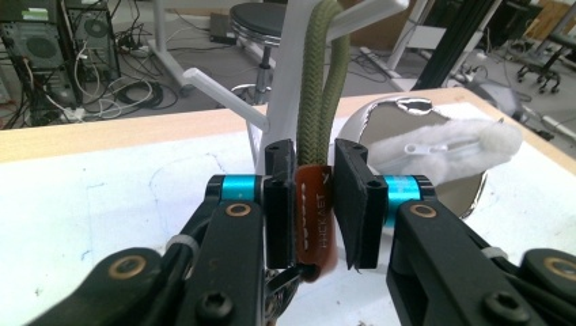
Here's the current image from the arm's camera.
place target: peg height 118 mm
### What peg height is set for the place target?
118 mm

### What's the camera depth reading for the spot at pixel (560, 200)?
42.1 cm

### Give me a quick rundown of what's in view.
A black two-finger gripper with blue bands is closed around a reddish-brown tag at the end of a green braided cord, which hangs by a white stand with pegs. Behind it on a white-topped table are a shiny-rimmed rounded object and something white and fluffy. The background is a cluttered lab floor with cables, computer gear and a black stool.

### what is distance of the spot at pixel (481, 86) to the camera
184.0 cm

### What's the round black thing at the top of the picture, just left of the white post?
It's the seat of a stool.

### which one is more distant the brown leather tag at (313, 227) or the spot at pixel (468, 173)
The spot at pixel (468, 173)

